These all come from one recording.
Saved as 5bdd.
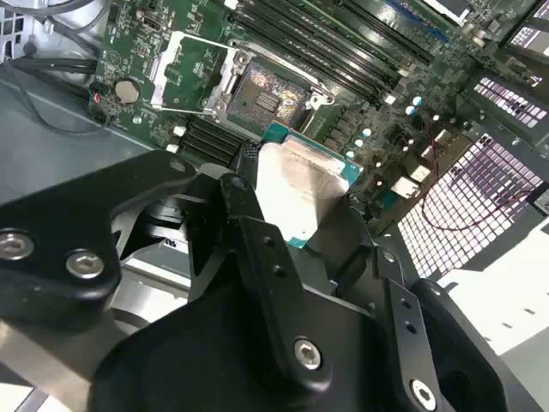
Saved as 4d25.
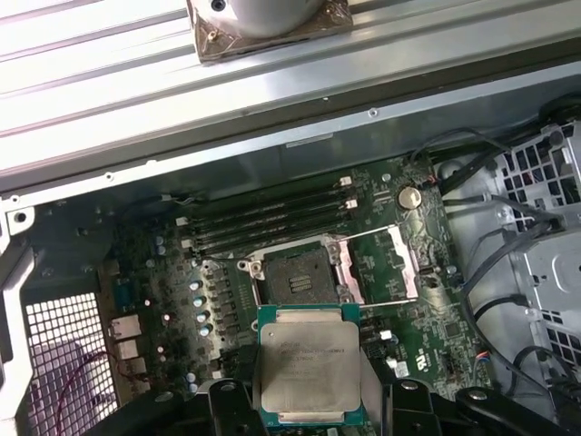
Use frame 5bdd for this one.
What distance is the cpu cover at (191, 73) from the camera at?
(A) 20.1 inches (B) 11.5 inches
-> (B) 11.5 inches
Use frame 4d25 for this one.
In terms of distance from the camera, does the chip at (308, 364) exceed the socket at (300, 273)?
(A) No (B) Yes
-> (A) No
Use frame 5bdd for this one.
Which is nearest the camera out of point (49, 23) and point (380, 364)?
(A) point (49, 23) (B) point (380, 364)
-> (B) point (380, 364)
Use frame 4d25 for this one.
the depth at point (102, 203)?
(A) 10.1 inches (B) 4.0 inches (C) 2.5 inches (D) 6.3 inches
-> (A) 10.1 inches
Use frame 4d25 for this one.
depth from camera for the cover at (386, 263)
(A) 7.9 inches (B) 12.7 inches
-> (B) 12.7 inches
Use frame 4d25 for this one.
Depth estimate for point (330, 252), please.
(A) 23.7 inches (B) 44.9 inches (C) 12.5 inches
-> (C) 12.5 inches
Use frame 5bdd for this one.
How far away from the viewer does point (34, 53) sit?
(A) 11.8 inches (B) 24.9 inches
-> (A) 11.8 inches
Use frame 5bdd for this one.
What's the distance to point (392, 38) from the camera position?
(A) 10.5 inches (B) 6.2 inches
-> (A) 10.5 inches
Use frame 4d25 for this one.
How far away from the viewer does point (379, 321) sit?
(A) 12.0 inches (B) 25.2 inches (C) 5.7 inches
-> (A) 12.0 inches
